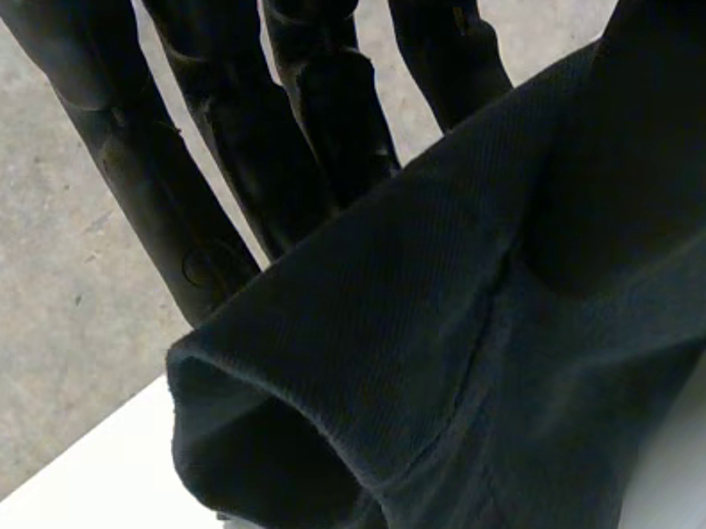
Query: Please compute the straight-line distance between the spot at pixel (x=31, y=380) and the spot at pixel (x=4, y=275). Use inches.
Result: The actual distance between the spot at pixel (x=31, y=380) and the spot at pixel (x=4, y=275) is close to 3.7 inches.
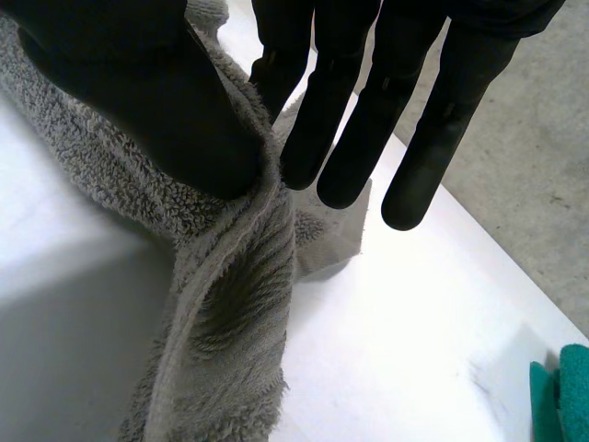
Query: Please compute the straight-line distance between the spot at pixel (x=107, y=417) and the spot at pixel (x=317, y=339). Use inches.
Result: The actual distance between the spot at pixel (x=107, y=417) and the spot at pixel (x=317, y=339) is close to 4.4 inches.
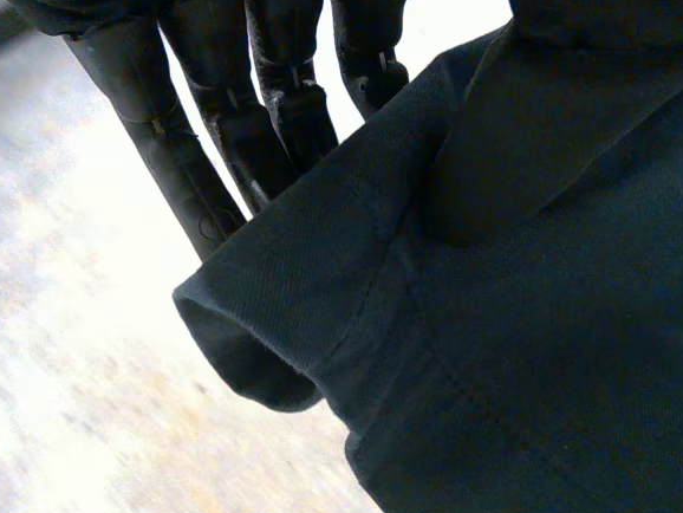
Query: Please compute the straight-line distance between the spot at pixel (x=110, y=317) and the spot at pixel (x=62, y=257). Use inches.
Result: The actual distance between the spot at pixel (x=110, y=317) and the spot at pixel (x=62, y=257) is close to 6.5 inches.
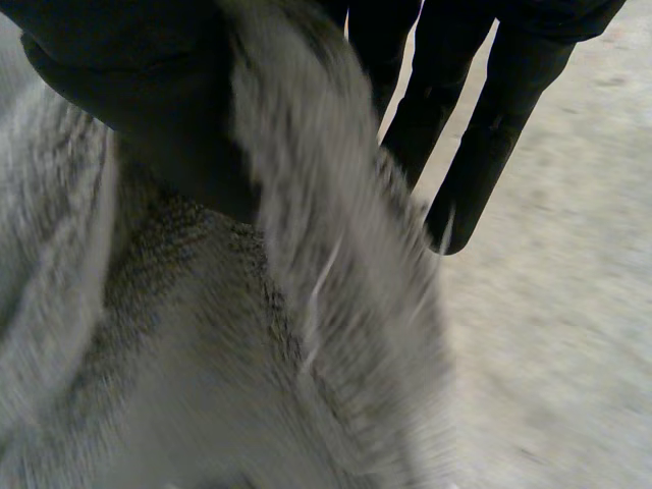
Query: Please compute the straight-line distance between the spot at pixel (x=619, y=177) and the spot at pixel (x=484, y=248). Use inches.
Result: The actual distance between the spot at pixel (x=619, y=177) and the spot at pixel (x=484, y=248) is close to 7.5 inches.
